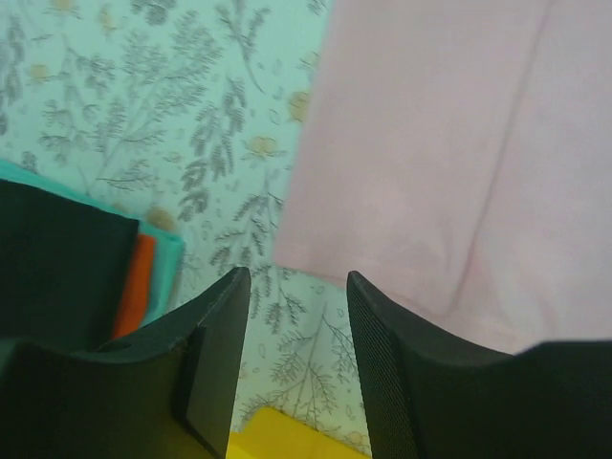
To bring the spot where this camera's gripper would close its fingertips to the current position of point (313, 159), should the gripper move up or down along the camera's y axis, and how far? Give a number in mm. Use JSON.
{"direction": "up", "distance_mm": 66}

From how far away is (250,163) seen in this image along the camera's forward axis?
25.7cm

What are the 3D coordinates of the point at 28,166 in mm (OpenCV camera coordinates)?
(-232, -57, 318)

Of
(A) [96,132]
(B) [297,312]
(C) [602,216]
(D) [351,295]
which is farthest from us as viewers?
(A) [96,132]

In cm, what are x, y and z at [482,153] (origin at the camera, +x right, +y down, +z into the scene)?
(10.5, -4.5, 21.3)

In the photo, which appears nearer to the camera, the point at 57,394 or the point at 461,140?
the point at 57,394

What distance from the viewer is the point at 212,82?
0.254 metres

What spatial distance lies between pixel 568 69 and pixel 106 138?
0.305 metres

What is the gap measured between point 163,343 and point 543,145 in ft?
0.712

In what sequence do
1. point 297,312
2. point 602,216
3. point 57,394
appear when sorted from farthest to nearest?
point 297,312 → point 602,216 → point 57,394

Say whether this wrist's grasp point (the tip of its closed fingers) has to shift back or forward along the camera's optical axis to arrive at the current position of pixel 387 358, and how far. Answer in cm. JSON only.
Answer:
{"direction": "back", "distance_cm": 7.1}

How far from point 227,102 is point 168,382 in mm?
225

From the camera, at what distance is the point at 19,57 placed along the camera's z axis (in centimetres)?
30.0

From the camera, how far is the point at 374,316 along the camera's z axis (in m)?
0.095

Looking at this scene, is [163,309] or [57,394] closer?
[57,394]

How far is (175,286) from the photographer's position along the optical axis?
294 mm

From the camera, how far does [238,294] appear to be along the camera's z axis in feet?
0.422

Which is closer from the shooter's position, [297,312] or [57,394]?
[57,394]

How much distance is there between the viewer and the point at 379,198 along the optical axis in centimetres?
23.5

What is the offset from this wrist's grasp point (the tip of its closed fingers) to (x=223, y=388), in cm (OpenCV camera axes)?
(-2.0, 2.6, -4.4)

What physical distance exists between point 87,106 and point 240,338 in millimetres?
252

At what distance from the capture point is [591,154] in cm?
19.7

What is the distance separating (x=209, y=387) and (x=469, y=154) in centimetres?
19.2

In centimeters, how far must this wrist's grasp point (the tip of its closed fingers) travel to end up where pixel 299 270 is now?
11.1

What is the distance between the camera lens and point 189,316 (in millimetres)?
95

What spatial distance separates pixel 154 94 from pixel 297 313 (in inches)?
7.41

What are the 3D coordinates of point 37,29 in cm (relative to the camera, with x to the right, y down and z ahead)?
(-20.4, -15.9, 29.0)
